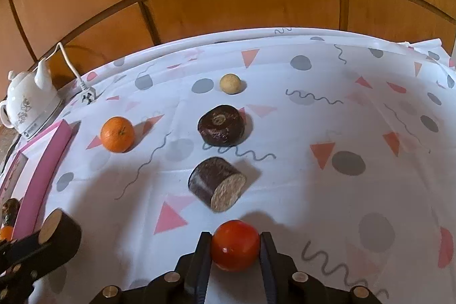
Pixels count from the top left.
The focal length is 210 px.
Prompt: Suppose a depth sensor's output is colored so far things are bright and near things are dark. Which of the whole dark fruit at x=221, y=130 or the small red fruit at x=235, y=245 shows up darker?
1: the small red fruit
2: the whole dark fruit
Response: 1

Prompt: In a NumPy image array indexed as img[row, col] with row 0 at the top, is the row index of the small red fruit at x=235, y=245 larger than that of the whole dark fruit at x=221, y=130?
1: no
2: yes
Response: 2

